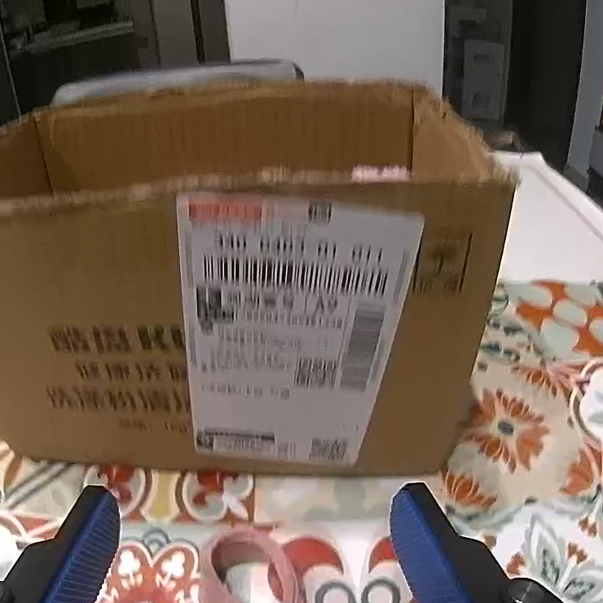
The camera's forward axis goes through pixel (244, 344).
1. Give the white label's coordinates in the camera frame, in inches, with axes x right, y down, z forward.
[0.6, -0.4, 6.7]
